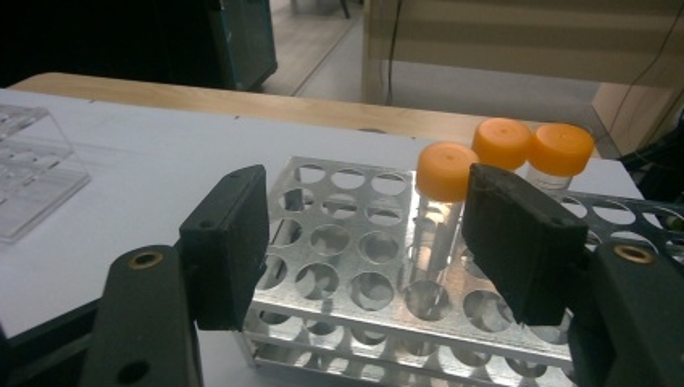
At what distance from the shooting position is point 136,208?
0.291 metres

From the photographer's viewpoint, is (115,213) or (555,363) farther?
(115,213)

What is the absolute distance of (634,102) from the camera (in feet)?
4.864

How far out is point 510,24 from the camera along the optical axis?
1252 mm

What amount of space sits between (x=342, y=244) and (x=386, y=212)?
3.0 cm

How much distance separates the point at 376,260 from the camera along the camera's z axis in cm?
15.8

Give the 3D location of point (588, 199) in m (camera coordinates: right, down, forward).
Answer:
(0.134, 0.003, 0.189)

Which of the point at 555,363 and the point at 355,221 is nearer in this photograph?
the point at 555,363

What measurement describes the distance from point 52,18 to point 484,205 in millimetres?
1505

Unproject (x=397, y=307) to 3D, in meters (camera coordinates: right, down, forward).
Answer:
(0.022, 0.046, 0.141)

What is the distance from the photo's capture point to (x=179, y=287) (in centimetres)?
6.1

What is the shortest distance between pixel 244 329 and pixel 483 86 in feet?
7.210

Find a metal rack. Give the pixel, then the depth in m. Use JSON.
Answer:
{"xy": [339, 242], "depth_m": 0.166}

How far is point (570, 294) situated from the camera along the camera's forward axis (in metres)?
0.072

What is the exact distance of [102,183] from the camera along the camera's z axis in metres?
0.317

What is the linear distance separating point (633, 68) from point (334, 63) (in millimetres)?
1590

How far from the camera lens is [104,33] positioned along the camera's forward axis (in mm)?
1189

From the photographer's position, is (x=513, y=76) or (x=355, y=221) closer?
(x=355, y=221)
